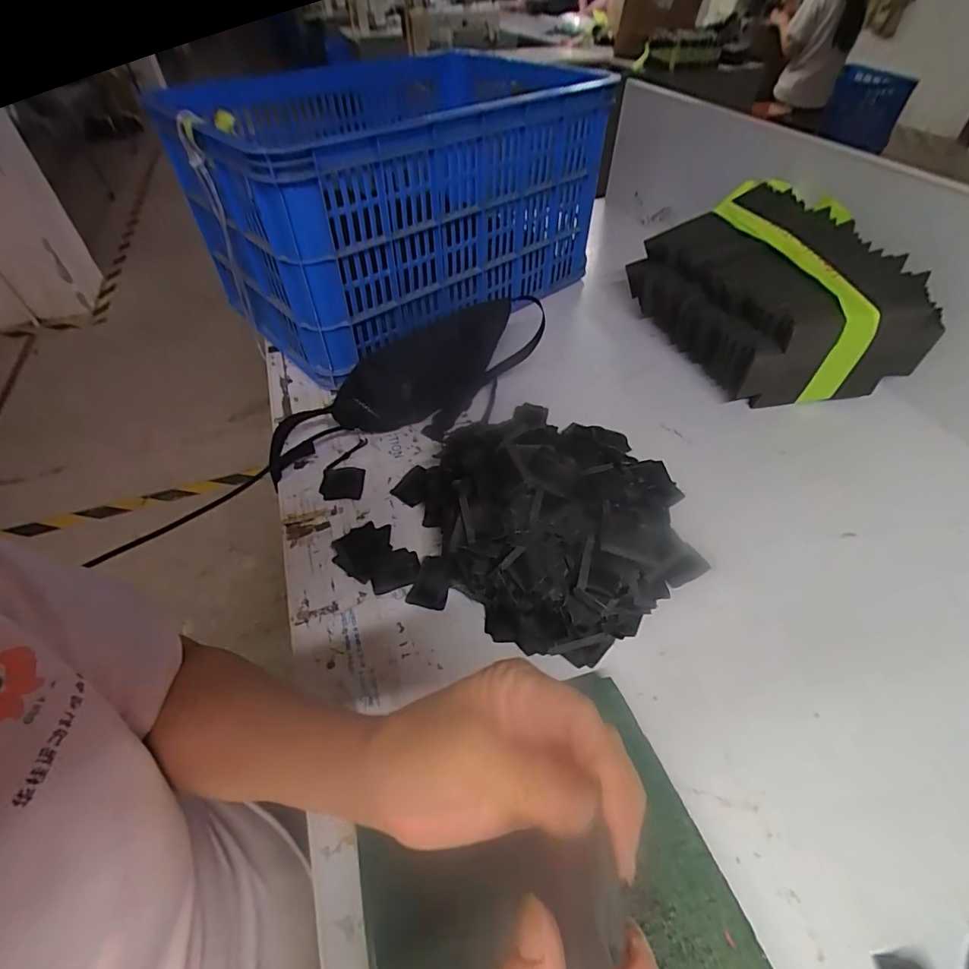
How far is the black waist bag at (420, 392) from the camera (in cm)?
65.1
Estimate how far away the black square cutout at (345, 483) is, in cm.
60.3
